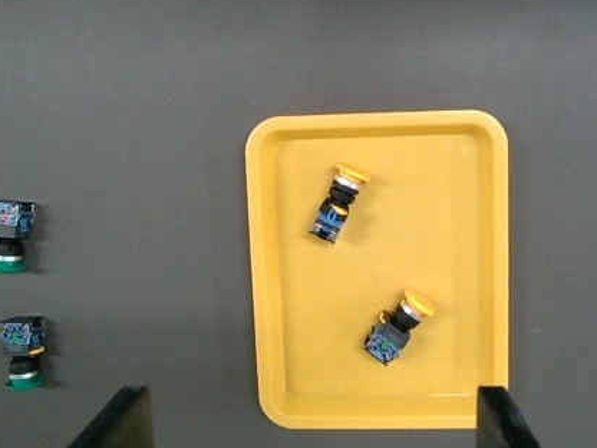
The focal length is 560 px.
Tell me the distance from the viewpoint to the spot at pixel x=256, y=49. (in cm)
59.0cm.
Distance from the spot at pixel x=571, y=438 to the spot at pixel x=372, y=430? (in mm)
221mm.
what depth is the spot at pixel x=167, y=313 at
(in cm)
64.4cm.
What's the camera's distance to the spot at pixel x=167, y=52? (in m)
0.604m.
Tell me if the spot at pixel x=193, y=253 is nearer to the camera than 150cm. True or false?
True.
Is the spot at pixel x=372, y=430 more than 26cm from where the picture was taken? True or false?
True.
